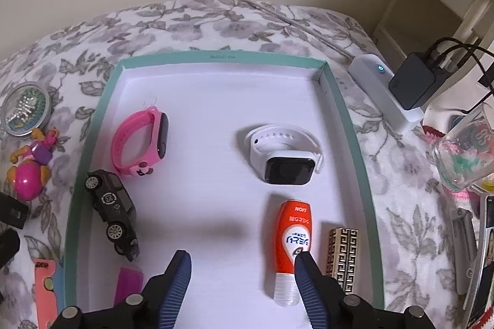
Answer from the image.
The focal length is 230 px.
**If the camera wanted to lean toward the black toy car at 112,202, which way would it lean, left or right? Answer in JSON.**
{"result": "left"}

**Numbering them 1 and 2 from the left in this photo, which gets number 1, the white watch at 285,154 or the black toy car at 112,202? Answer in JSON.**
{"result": "the black toy car"}

